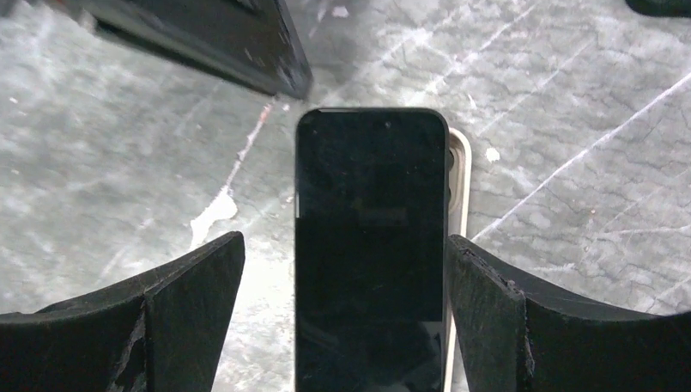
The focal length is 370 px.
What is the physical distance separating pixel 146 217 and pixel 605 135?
24.9 cm

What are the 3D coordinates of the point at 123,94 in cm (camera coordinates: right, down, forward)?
(-13.2, -6.0, 22.3)

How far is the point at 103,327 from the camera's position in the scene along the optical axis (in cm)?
6.9

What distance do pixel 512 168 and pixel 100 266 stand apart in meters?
0.235

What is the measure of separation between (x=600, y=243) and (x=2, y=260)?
33.6 centimetres

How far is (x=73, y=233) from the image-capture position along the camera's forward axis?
22.4 cm

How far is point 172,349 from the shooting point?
0.308 ft

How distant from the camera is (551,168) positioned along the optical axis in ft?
0.595

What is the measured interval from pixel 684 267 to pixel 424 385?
135 mm

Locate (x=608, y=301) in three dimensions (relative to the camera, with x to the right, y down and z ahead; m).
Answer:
(0.127, 0.051, 0.173)

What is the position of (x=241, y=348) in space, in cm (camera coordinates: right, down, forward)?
(-5.6, 8.2, 20.2)

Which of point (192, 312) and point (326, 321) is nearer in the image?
point (192, 312)

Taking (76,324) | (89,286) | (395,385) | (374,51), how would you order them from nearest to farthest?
(76,324) → (395,385) → (374,51) → (89,286)

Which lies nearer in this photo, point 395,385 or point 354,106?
point 395,385

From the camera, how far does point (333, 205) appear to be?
0.179 meters

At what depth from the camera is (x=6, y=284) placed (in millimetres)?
229

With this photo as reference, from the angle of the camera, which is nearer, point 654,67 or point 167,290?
point 167,290

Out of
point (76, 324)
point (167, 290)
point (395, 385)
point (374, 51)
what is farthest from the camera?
point (374, 51)

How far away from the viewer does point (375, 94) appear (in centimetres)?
19.8

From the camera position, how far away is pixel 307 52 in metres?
0.206

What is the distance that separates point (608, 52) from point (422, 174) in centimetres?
11.4

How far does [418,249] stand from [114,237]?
174mm

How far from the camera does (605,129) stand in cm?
17.8
